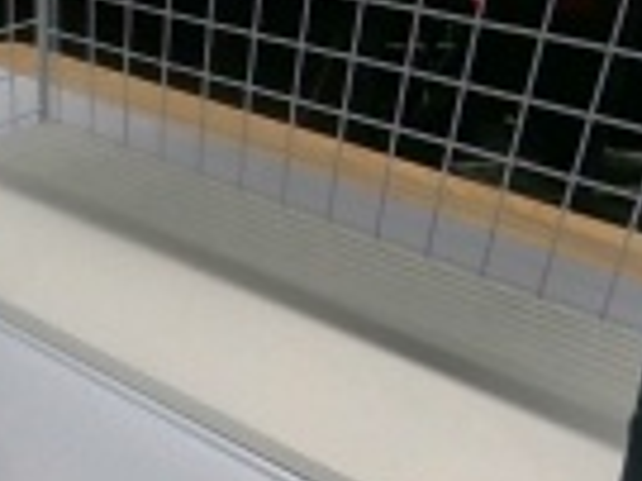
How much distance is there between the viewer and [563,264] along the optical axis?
0.490 m

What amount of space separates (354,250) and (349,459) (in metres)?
0.147

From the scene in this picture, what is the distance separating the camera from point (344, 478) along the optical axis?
1.111 feet

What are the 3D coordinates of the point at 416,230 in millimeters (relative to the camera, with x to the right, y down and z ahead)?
(41, -4, 503)

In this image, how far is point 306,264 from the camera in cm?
46.0

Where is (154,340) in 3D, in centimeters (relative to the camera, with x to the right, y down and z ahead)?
(-6.4, 3.9, 39.4)

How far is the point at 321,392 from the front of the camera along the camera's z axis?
37.7 centimetres

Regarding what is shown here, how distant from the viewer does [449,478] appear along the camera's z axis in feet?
1.132

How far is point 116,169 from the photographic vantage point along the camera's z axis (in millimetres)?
527

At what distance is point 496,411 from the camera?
380 millimetres

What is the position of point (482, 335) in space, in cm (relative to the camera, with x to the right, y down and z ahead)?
(6.0, 3.8, 42.4)

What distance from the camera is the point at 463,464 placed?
1.156 feet

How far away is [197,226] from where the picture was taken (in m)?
0.480
